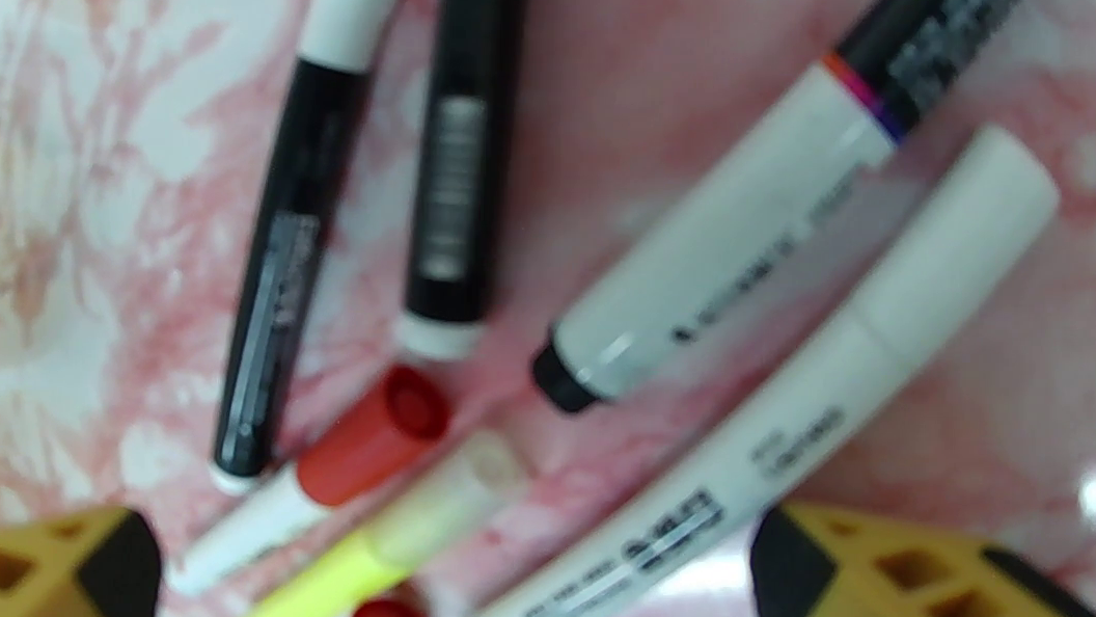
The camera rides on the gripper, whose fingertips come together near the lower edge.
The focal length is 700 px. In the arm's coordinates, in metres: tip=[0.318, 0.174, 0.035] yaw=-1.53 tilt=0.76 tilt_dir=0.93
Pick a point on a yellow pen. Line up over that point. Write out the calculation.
Yellow pen: at (481, 478)
Where the gripper would land: (583, 489)
Offset right in the picture ≈ -0.016 m
Offset up in the picture ≈ 0.002 m
Picture right, in the arm's axes = (cos(yaw), sin(yaw)) = (cos(-1.53), sin(-1.53)) = (0.041, -0.999)
Picture up, in the arm's axes = (-sin(yaw), cos(yaw)) = (0.999, 0.041)
Move = offset right × picture right + offset up × picture up = -0.016 × (0.041, -0.999) + 0.002 × (0.999, 0.041) = (0.001, 0.016) m
Target = tip + move = (0.318, 0.174) + (0.001, 0.016) = (0.319, 0.190) m
Length of the move = √(0.001² + 0.016²) = 0.016 m
Lined up to begin with (within 0.02 m)? 0.016 < 0.02, so yes
